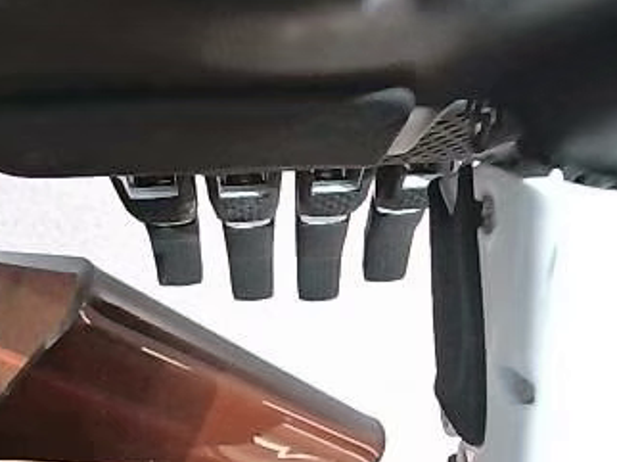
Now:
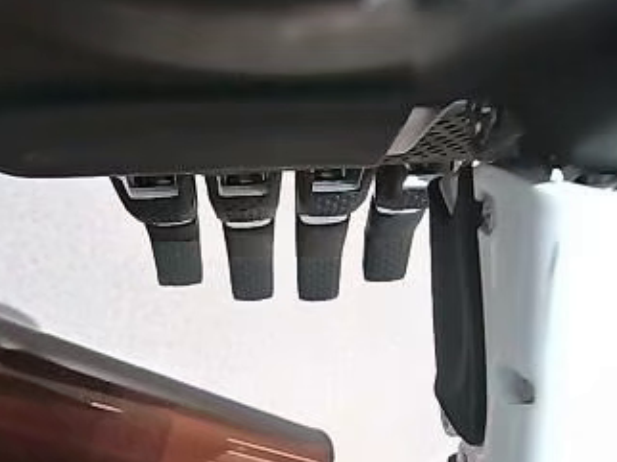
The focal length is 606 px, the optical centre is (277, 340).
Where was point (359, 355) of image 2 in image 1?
[396, 355]
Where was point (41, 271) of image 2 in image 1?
[104, 236]
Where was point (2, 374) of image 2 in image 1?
[95, 322]
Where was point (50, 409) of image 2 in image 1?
[132, 361]
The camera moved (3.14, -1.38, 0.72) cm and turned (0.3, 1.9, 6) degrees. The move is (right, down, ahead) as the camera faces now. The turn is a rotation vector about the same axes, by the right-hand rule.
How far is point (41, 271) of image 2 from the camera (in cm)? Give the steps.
Match in image 1: (104, 236)
Lens distortion: small
Without the rotation = (104, 236) rotated by (-0.3, -1.9, -6) degrees = (72, 258)
Parallax in x = 72 − 41 = 31 px
Pixels from centre = 72 − 277 = -205 px
Depth = (focal length × move right − pixels from centre × move ahead) / parallax = (606 × 3.14 − (-205) × 0.72) / 31 = (1902.84 − (-147.6)) / 31 = 2050.44 / 31 = 66.1 cm
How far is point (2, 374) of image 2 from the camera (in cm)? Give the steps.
Match in image 1: (95, 322)
Lens distortion: small
Without the rotation = (95, 322) rotated by (-0.3, -1.9, -6) degrees = (72, 345)
Parallax in x = 72 − 2 = 70 px
Pixels from centre = 72 − 277 = -205 px
Depth = (focal length × move right − pixels from centre × move ahead) / parallax = (606 × 3.14 − (-205) × 0.72) / 70 = (1902.84 − (-147.6)) / 70 = 2050.44 / 70 = 29.3 cm
